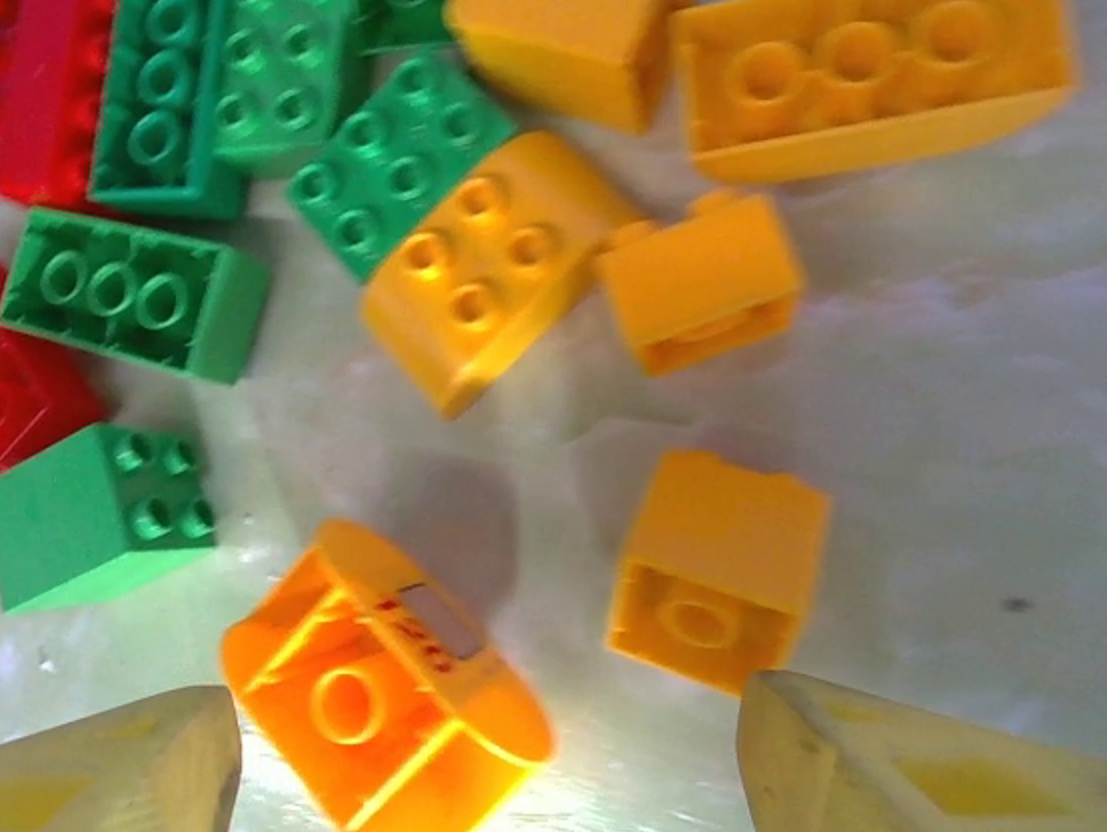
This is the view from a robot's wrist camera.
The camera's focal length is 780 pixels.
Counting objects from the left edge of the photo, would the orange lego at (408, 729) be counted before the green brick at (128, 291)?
No.
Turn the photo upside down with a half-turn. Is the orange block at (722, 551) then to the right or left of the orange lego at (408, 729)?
Left.
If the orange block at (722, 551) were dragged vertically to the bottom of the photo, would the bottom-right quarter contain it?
Yes.
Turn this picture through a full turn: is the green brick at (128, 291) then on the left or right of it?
Left.
